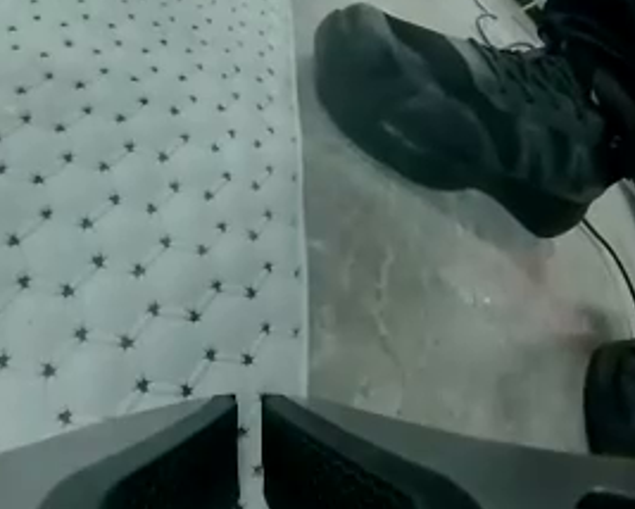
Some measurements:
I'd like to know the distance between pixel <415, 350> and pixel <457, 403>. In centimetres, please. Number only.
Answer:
3.9
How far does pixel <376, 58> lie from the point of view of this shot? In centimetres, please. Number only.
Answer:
18.5
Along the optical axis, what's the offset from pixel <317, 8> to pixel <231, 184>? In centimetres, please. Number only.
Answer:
-13.2
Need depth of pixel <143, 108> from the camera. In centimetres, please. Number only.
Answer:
12.3
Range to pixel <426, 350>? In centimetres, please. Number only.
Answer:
17.8
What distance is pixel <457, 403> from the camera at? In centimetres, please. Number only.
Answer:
17.9
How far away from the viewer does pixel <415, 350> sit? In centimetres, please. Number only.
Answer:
17.4
